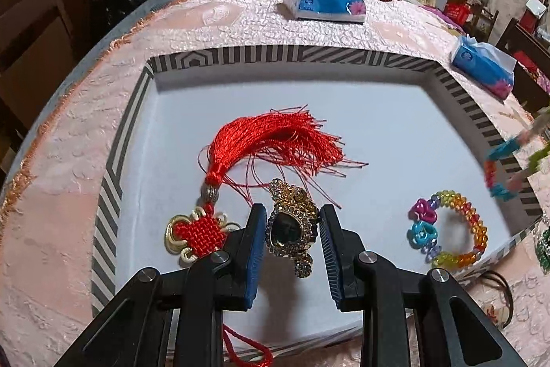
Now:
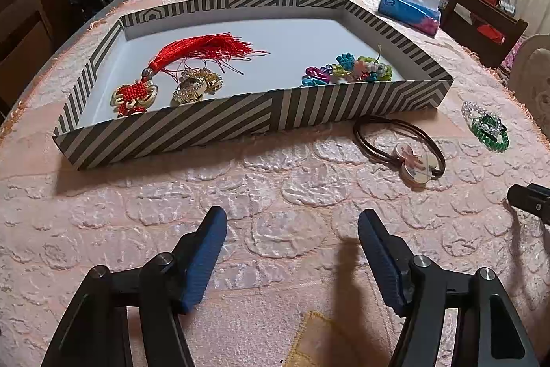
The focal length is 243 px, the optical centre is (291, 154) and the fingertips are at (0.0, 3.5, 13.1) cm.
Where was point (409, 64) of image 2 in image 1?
[498, 172]
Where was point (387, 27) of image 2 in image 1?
[480, 113]
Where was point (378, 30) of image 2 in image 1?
[468, 113]
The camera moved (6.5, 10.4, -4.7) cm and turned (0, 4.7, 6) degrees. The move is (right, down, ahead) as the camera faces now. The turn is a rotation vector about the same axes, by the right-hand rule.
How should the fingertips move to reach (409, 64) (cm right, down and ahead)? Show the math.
In image 1: (498, 172)
Lens distortion: too large to triangulate
Depth by eye ≈ 23.7 cm
Right of the camera ≈ 13.3 cm
Down from the camera ≈ -10.1 cm
Offset = (right, down, depth) − fingertips = (13.3, -10.1, 23.7) − (0.0, 3.5, 13.1) = (13.3, -13.6, 10.6) cm
Between the fingers? no
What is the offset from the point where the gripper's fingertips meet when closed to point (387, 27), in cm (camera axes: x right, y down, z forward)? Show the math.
In image 1: (480, 113)
Lens distortion: too large to triangulate
Depth by eye ≈ 25.9 cm
Right of the camera ≈ 12.1 cm
Down from the camera ≈ -16.0 cm
Offset = (right, down, depth) − fingertips = (12.1, -16.0, 25.9) − (0.0, 3.5, 13.1) = (12.1, -19.5, 12.8) cm
Between the fingers? no
